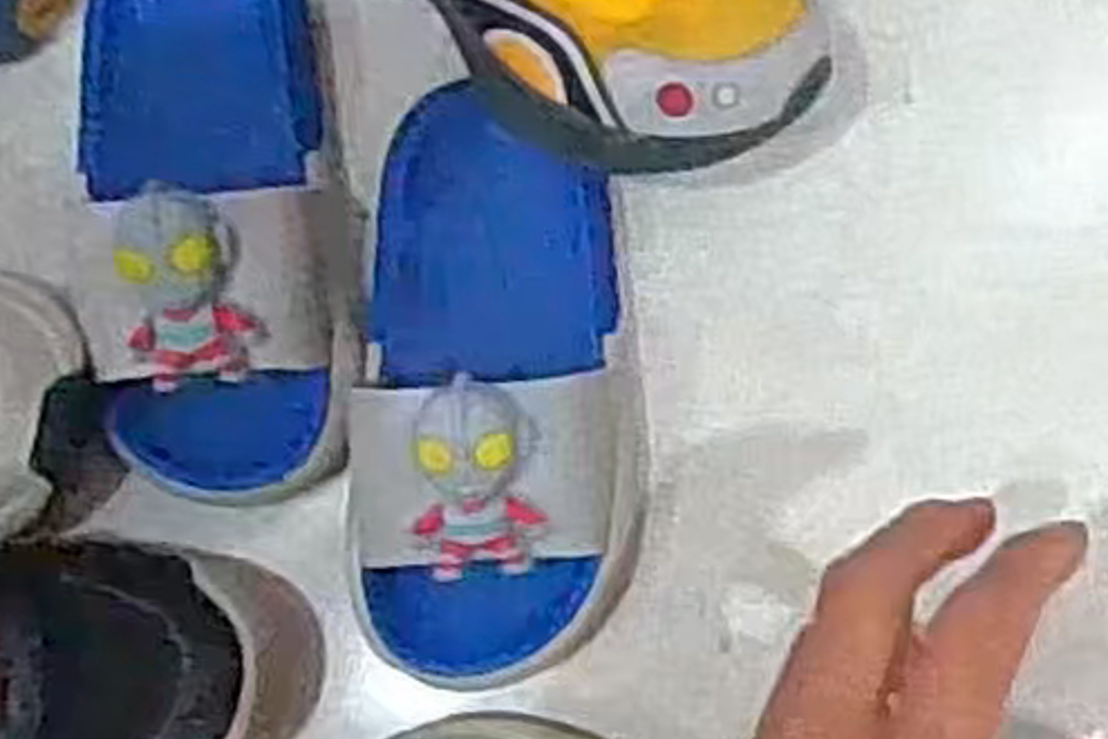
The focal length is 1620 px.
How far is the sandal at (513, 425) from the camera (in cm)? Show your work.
Endpoints: (483, 92), (479, 693)
Actual span ≈ 17.0 cm
Apparent span = √((483 - 479)² + (693 - 92)²) = 601 px
Depth = focal length × actual span / apparent span = 1620 × 17.0 / 601 = 45.8 cm
